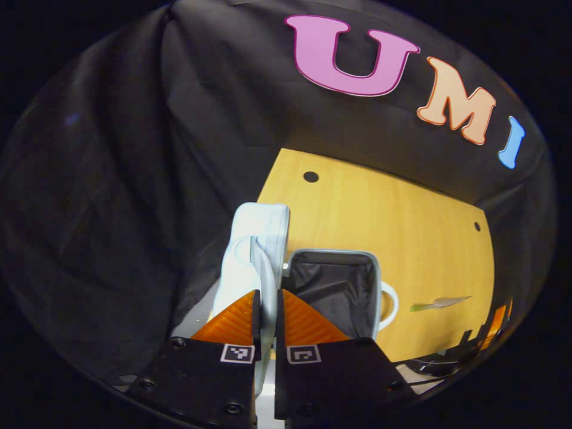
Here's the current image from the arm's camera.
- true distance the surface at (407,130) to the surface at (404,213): 12 inches
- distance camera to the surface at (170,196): 29 inches
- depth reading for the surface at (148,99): 17 inches
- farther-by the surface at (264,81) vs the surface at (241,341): 14 inches
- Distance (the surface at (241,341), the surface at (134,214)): 30 inches
